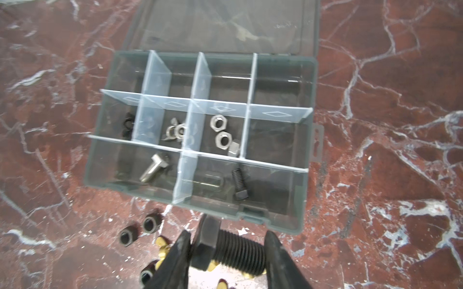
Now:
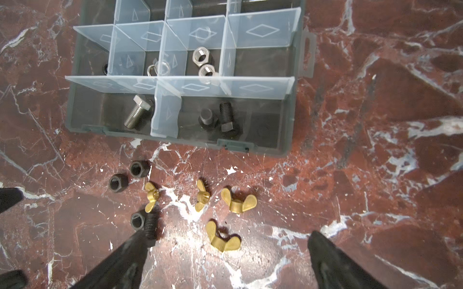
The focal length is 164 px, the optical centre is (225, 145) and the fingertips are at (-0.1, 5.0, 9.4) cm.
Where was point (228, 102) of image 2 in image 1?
[240, 169]
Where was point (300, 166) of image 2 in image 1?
[307, 233]
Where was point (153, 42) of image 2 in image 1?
[175, 106]
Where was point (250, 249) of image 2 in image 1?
out of view
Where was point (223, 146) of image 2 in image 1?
[240, 218]
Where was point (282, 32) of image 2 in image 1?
[293, 116]
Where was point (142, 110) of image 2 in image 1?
[159, 167]
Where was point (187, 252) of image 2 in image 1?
out of view
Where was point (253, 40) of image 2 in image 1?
[267, 117]
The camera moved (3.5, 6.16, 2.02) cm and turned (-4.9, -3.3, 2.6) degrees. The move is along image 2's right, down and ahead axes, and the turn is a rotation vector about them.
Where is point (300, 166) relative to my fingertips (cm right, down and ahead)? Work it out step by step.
In image 1: (307, 233)
Lens distortion: small, but non-square pixels can throw off triangulation
Depth by eye ≈ 19.9 cm
Right of the camera ≈ 9.2 cm
Down from the camera ≈ 2.4 cm
From the fingertips = (right, down, depth) - fingertips = (9.2, 2.4, 19.9) - (-0.1, 5.0, 9.4) = (9.3, -2.6, 10.5) cm
If I closed now, would that point be between the fingertips? no
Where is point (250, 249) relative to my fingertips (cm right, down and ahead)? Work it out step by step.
In image 1: out of view, so can't triangulate
Depth by eye ≈ 20.8 cm
Right of the camera ≈ 3.2 cm
Down from the camera ≈ 12.4 cm
From the fingertips = (right, down, depth) - fingertips = (3.2, 12.4, 20.8) - (-0.1, 5.0, 9.4) = (3.3, 7.4, 11.4) cm
If I closed now, would that point be between the fingertips? no
